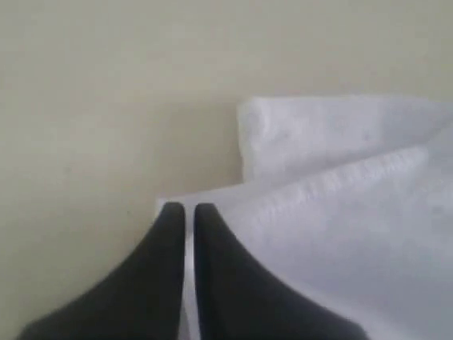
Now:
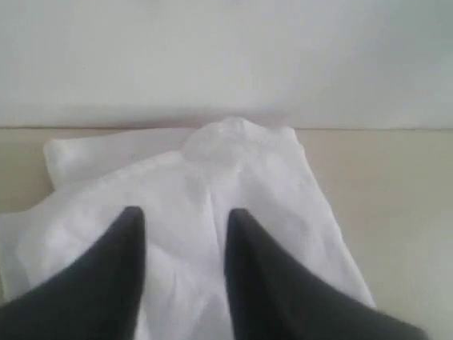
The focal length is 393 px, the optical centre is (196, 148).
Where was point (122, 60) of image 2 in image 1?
out of view
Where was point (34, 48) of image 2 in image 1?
out of view
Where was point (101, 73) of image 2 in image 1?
out of view
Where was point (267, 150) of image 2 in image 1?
out of view
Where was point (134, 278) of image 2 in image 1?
on the gripper
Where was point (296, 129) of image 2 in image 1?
out of view
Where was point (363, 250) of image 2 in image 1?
out of view
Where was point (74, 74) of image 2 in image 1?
out of view
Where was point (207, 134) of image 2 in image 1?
out of view
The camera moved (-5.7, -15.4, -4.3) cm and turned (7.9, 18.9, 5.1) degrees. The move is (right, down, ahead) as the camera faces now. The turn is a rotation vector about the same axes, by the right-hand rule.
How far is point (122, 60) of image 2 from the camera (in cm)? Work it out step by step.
Same point in image 1: out of view, so can't triangulate
Estimated depth ≈ 21.8 cm
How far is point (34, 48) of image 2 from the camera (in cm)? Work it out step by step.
Same point in image 1: out of view, so can't triangulate
Estimated depth ≈ 19.6 cm
